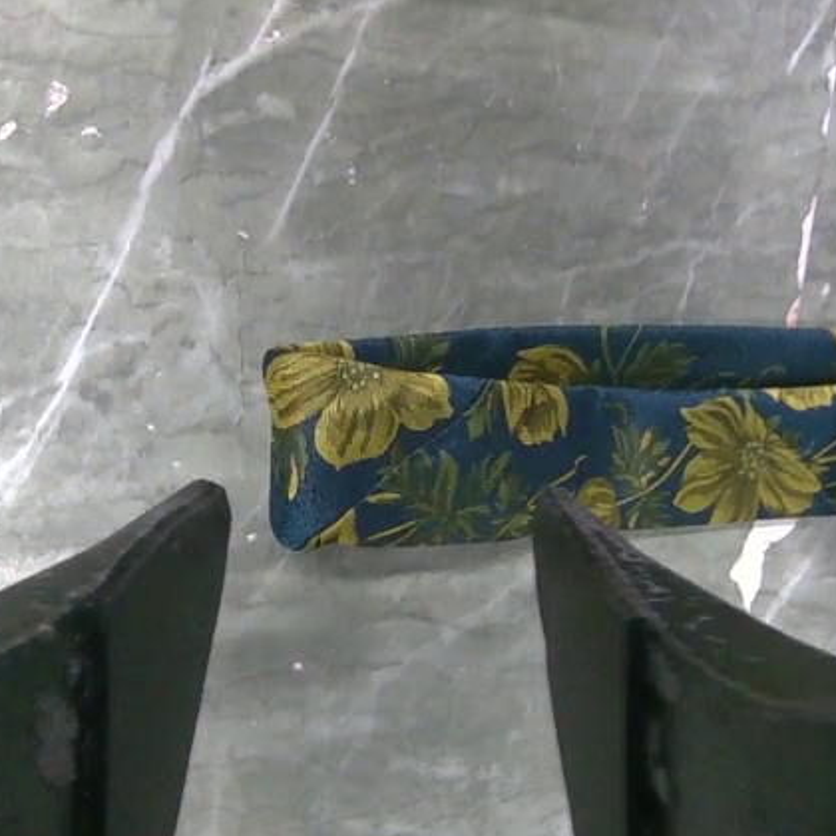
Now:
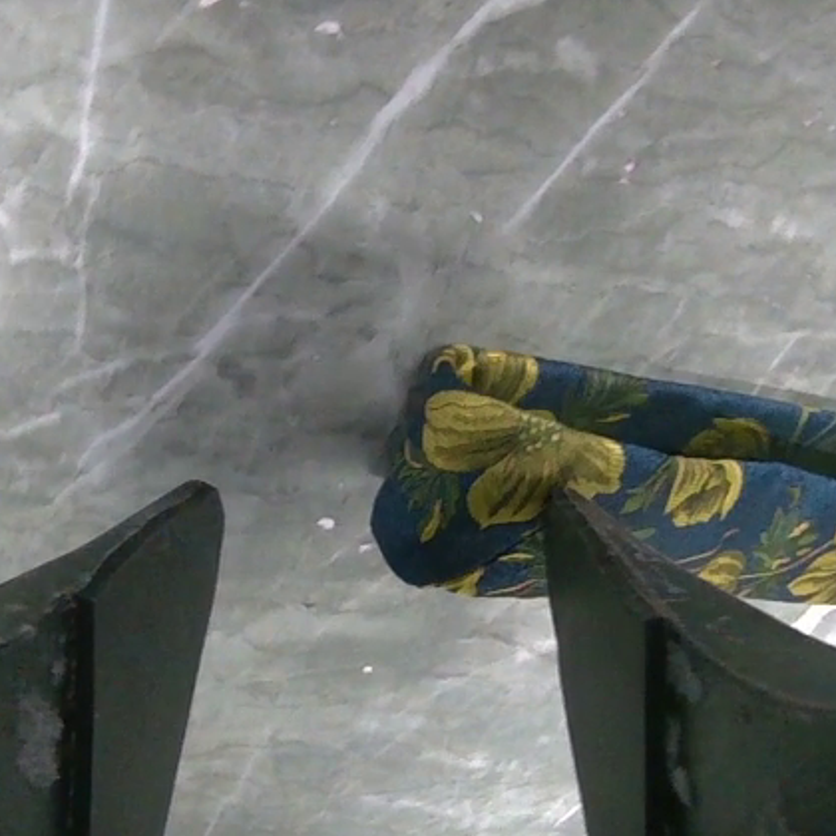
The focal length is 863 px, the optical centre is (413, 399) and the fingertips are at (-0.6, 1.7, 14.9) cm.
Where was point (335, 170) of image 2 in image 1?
[124, 225]
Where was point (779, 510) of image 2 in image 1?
[614, 428]
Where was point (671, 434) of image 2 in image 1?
[486, 370]
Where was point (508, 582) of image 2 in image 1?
[386, 524]
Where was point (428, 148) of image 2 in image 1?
[187, 194]
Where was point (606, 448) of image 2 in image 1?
[426, 378]
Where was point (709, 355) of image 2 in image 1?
[496, 305]
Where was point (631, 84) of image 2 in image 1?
[326, 112]
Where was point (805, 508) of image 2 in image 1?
[639, 420]
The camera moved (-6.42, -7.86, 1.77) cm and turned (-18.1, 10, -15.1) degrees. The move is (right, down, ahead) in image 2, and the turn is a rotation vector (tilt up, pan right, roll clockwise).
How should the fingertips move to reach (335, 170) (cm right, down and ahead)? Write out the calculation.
Same point in image 1: (124, 225)
Lens distortion: small
With the camera's turn undone = (124, 225) rotated by (18.1, -10, 15.1) degrees = (-3, -230)
Parallax in y = -230 - 170 = -400 px
Pixels from centre = -230 - 399 = -629 px
Depth = (focal length · move down - pixels from centre · move ahead) / parallax = (863 · (-7.86) - (-629) · 1.77) / (-400) = (-6783.18 - (-1113.33)) / (-400) = -5669.85 / (-400) = 14.2 cm
Right of the camera = (x - centre x) · depth / focal length = (335 - 413) · 14.2 / 863 = -1.3 cm
Down from the camera = (y - centre y) · depth / focal length = (170 - 399) · 14.2 / 863 = -3.8 cm
Offset = (right, down, depth) - fingertips = (-1.3, -3.8, 14.2) - (-0.6, 1.7, 14.9) = (-0.7, -5.5, -0.7) cm
Between the fingers? no
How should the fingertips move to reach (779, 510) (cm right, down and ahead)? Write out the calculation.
Same point in image 1: (614, 428)
Lens distortion: small
With the camera's turn undone = (614, 428) rotated by (18.1, -10, 15.1) degrees = (486, 187)
Parallax in y = 187 - 510 = -323 px
Pixels from centre = 187 - 399 = -212 px
Depth = (focal length · move down - pixels from centre · move ahead) / parallax = (863 · (-7.86) - (-212) · 1.77) / (-323) = (-6783.18 - (-375.24)) / (-323) = -6407.94 / (-323) = 19.8 cm
Right of the camera = (x - centre x) · depth / focal length = (779 - 413) · 19.8 / 863 = 8.4 cm
Down from the camera = (y - centre y) · depth / focal length = (510 - 399) · 19.8 / 863 = 2.5 cm
Offset = (right, down, depth) - fingertips = (8.4, 2.5, 19.8) - (-0.6, 1.7, 14.9) = (9.0, 0.8, 4.9) cm
Between the fingers? no
